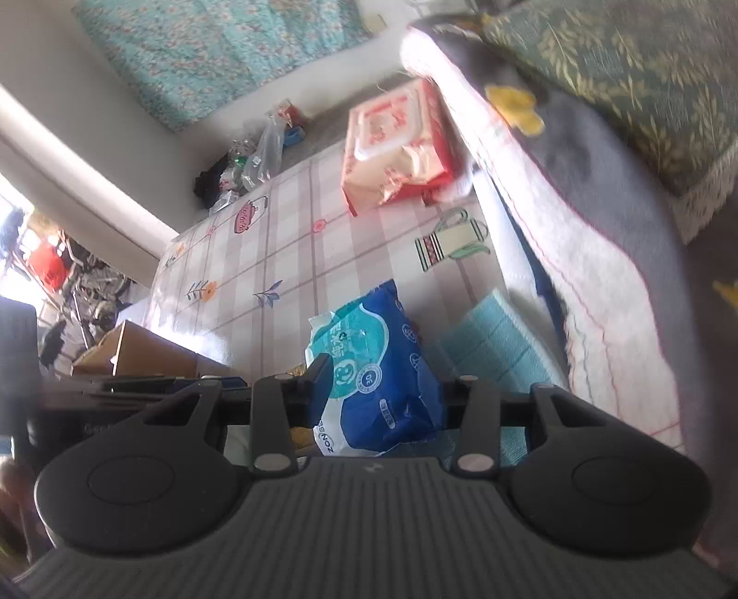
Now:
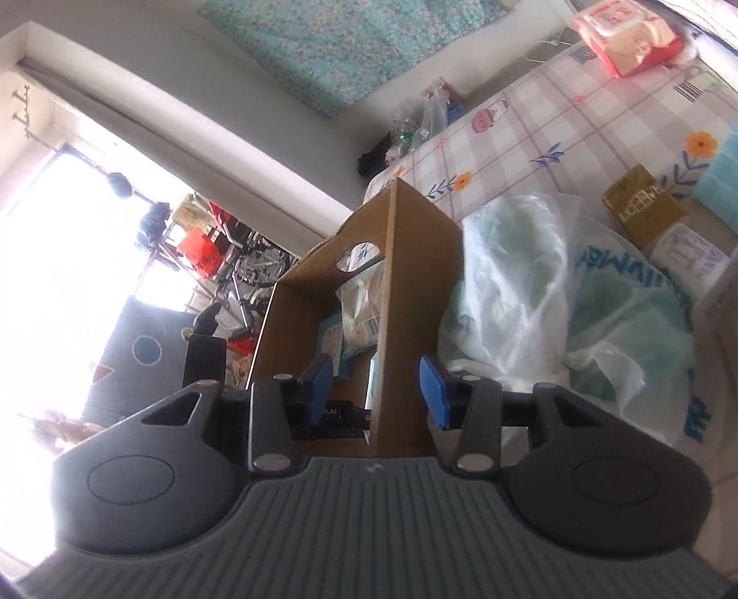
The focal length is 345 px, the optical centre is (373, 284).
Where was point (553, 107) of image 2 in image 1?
[296, 225]
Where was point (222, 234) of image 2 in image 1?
[66, 250]
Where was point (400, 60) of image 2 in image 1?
[249, 79]
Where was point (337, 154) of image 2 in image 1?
[175, 173]
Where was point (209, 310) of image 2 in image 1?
[55, 328]
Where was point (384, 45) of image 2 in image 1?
[236, 63]
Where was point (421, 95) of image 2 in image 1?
[265, 115]
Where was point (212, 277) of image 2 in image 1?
[58, 291]
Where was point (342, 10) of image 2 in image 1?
[201, 22]
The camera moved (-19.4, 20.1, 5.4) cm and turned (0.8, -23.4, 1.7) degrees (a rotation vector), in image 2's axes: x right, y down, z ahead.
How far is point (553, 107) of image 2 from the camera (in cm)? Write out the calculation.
Same point in image 1: (296, 225)
Lens distortion: too large to triangulate
Depth by eye ≈ 44.5 cm
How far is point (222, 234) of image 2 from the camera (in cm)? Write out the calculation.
Same point in image 1: (66, 250)
Lens distortion: too large to triangulate
Depth by eye ≈ 252.3 cm
